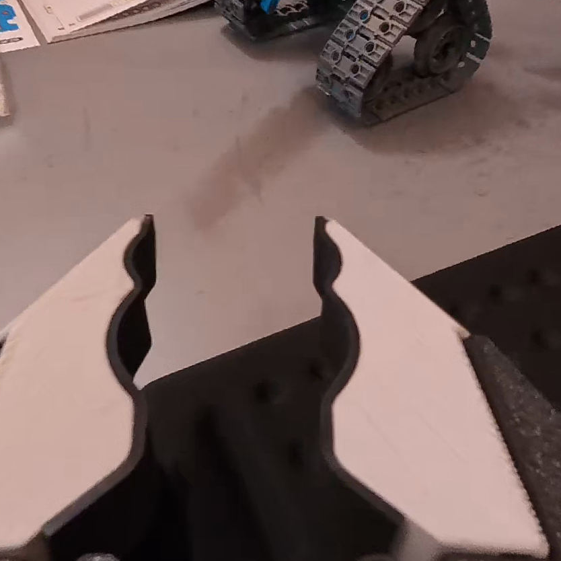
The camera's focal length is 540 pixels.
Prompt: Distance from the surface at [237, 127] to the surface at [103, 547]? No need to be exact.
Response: roughly 28 cm

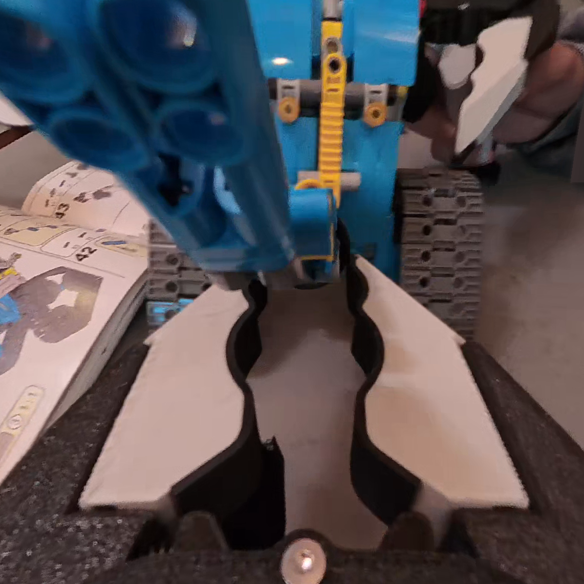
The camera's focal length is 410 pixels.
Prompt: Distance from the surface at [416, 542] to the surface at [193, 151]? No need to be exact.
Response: roughly 6 cm

